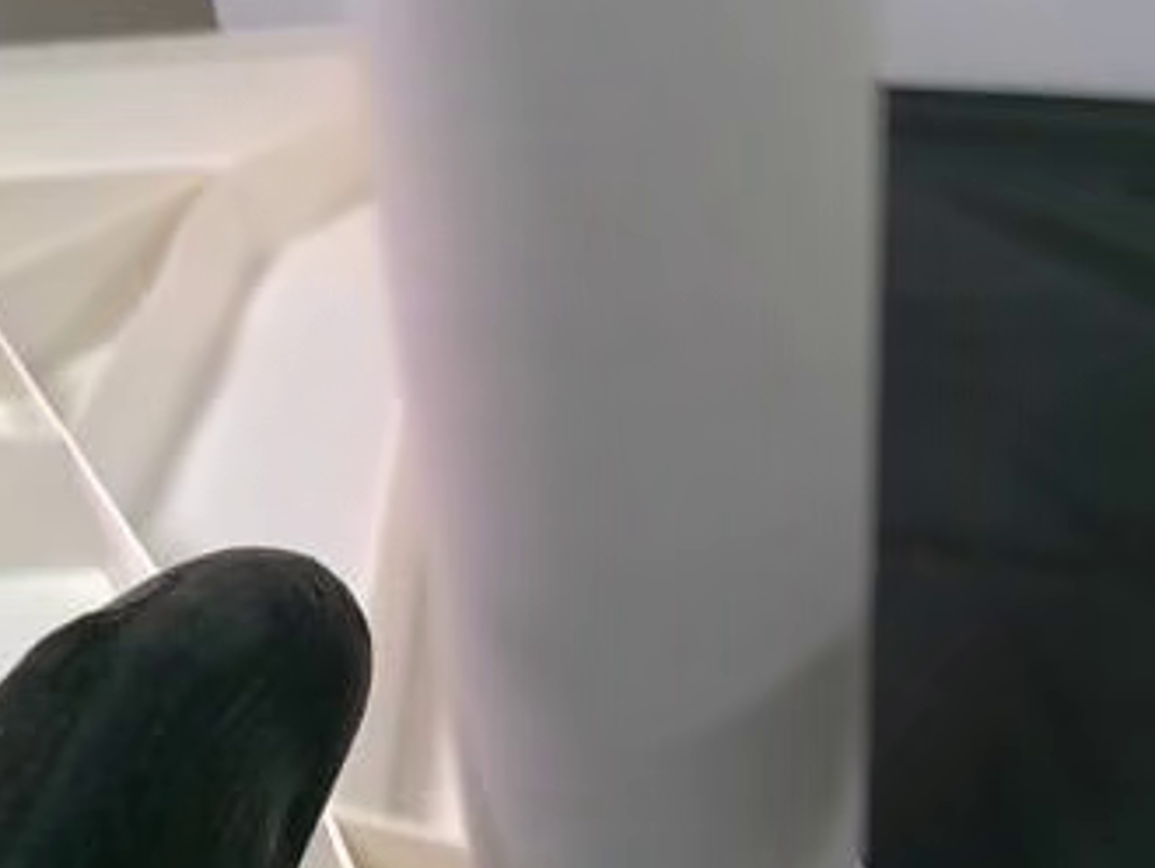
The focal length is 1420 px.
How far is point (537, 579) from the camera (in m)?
0.097
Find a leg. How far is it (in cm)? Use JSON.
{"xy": [631, 383], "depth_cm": 9.0}
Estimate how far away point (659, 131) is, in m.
0.083
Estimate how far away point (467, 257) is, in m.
0.088
